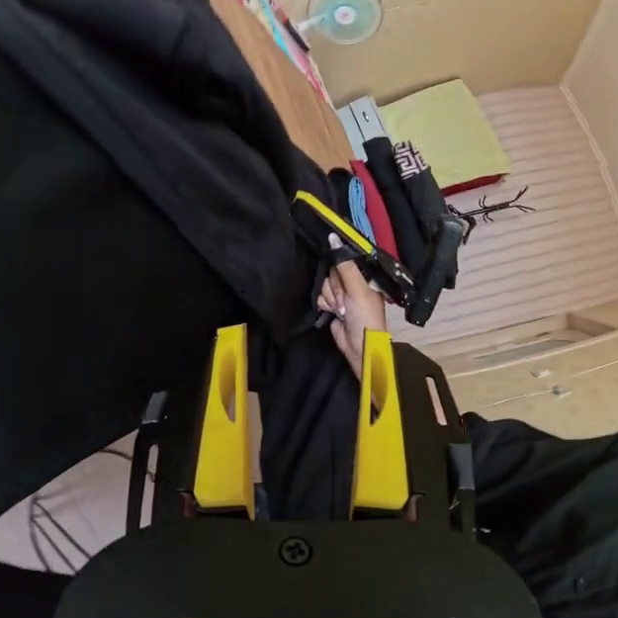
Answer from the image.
Prompt: From the camera, how far is the spot at pixel (453, 356)? Round it. Don't use digits.
Response: two hundred fifty-three centimetres

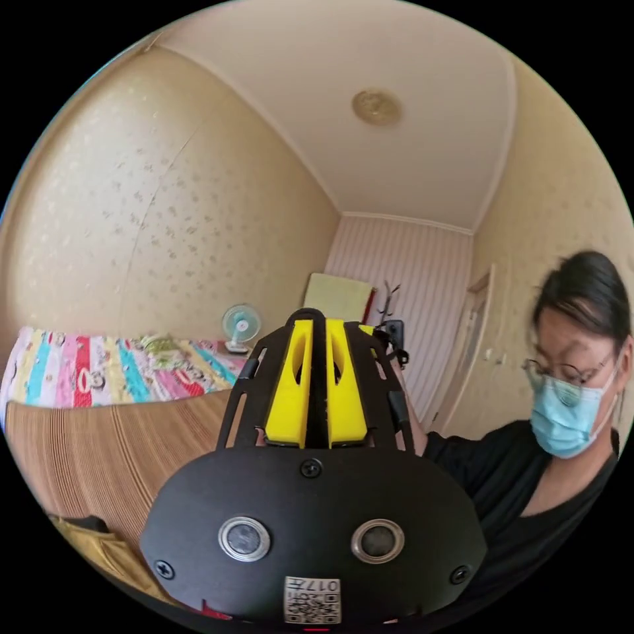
Prompt: From the camera, how far is the spot at pixel (228, 349)? Round it. Don't use digits.
Response: one hundred eighty-one centimetres

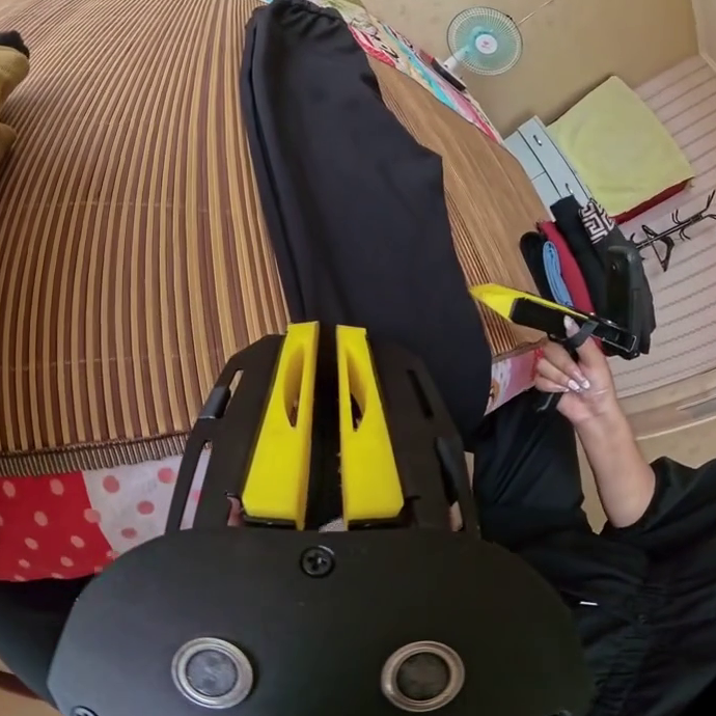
Prompt: From the camera, how far is the spot at pixel (534, 341)? Round it. Don't use digits.
Response: fifty-one centimetres

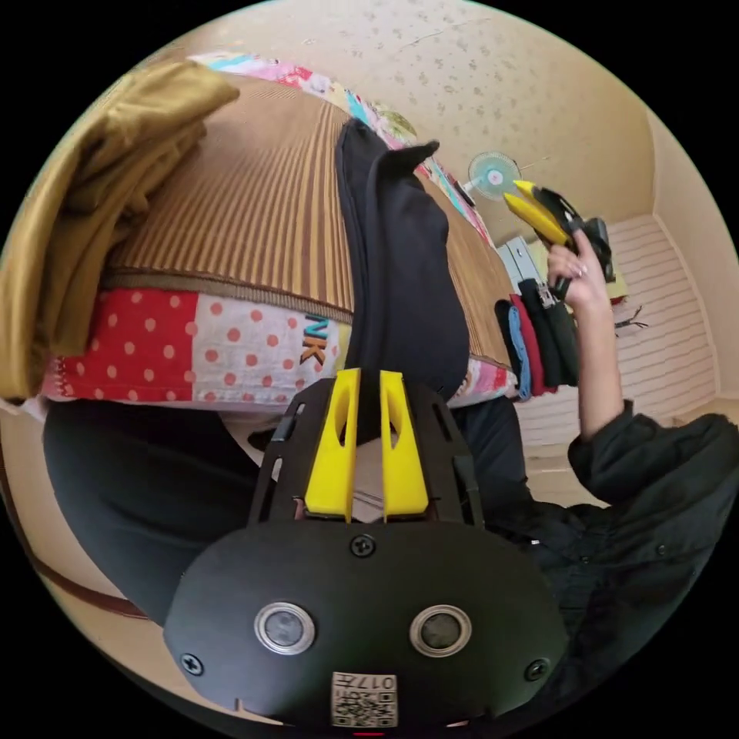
Prompt: From the camera, how far is the spot at pixel (555, 412)? Round it. Don't use digits.
Response: two hundred twelve centimetres

